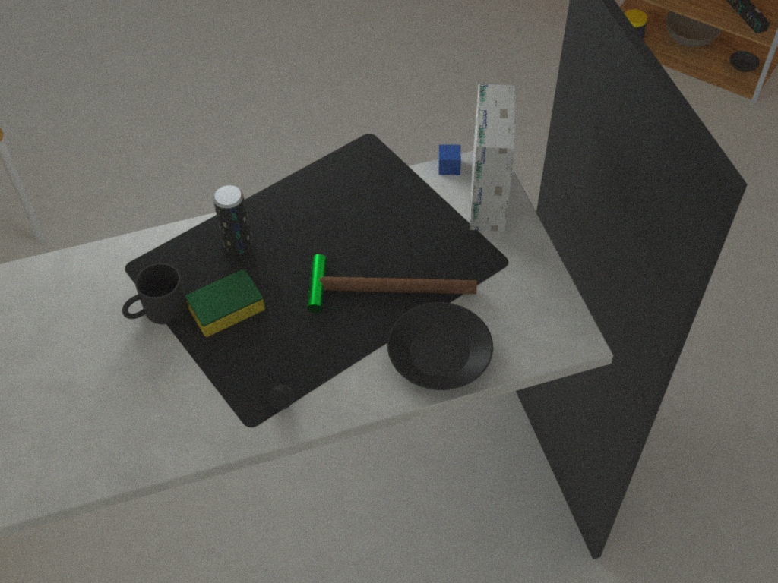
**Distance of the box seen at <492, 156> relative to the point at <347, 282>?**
0.33 meters

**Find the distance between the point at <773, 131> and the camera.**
3.35 meters

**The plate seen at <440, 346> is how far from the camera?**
1.72 meters

